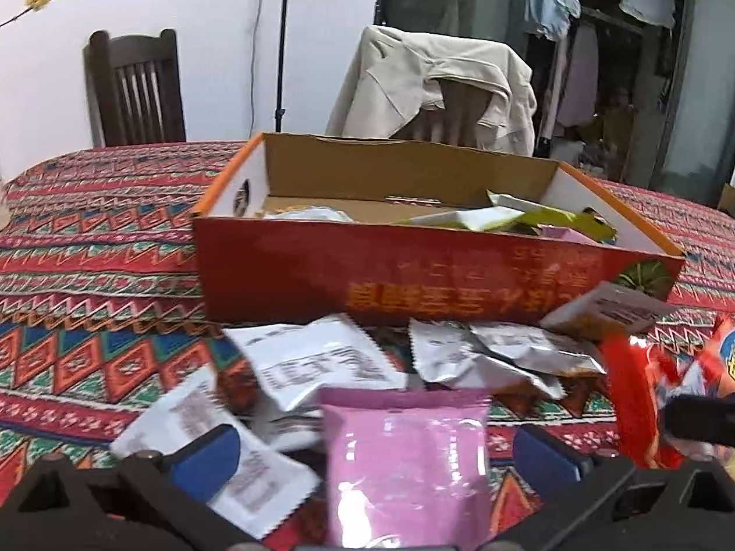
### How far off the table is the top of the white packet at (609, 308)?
59 millimetres.

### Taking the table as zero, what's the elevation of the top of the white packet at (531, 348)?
28 millimetres.

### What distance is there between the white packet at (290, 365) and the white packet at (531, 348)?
124 millimetres.

